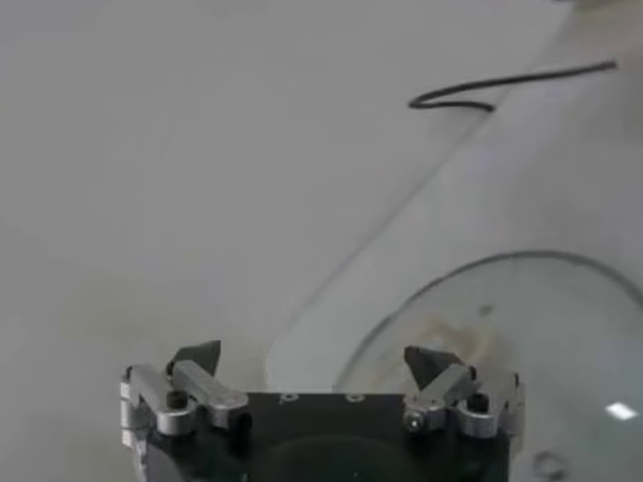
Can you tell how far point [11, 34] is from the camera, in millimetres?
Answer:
484 mm
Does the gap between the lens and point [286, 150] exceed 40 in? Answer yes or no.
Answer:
no
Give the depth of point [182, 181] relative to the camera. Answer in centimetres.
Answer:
56.7 cm
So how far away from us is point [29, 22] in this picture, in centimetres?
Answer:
48.5 cm
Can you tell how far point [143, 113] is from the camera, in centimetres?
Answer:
53.3 cm
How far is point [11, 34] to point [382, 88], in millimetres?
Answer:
438 mm
